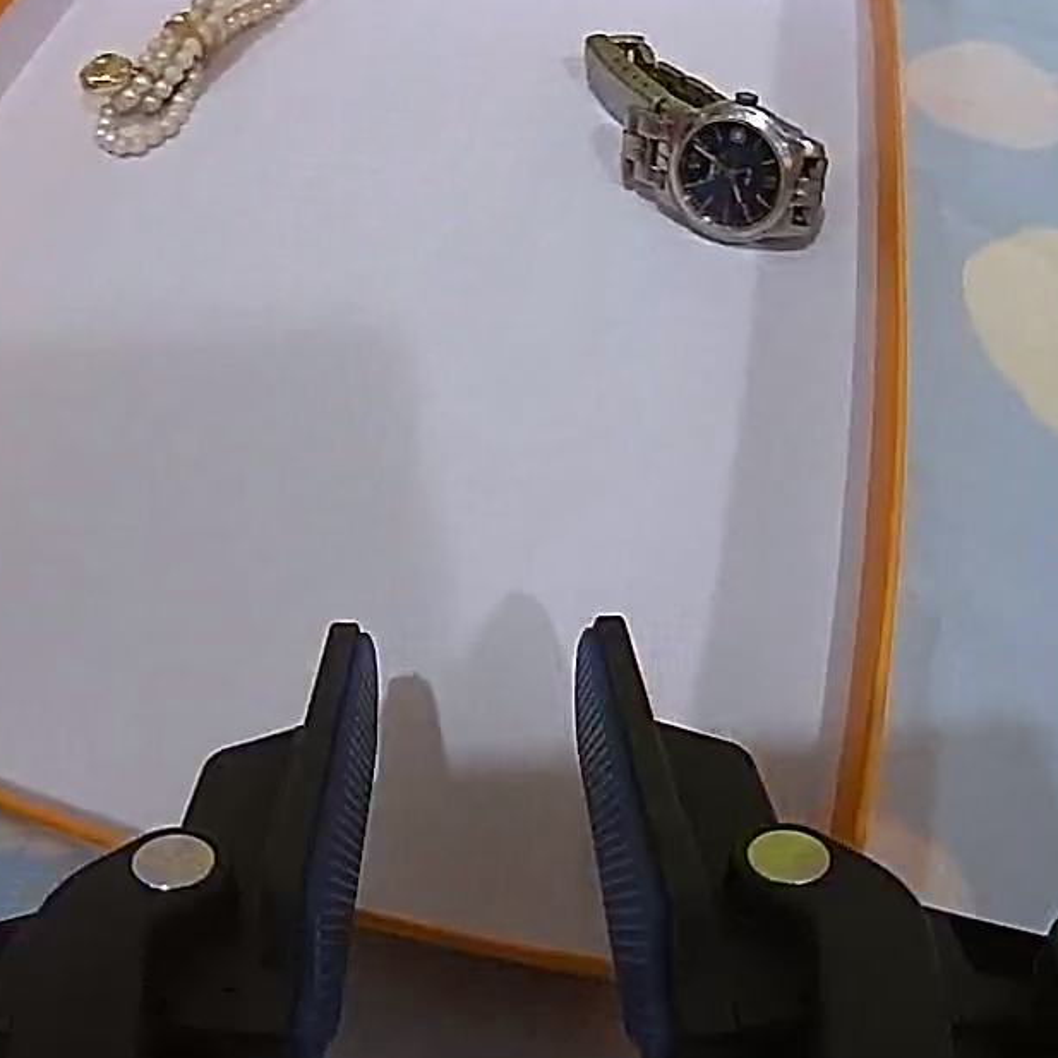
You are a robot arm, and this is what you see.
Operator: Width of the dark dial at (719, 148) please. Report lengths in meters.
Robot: 0.018 meters
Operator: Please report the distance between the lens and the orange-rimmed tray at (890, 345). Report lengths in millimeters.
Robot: 144 millimeters
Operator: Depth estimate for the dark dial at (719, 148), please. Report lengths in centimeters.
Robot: 17.4 centimeters
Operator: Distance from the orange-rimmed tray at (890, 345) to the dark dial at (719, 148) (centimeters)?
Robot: 5.0 centimeters
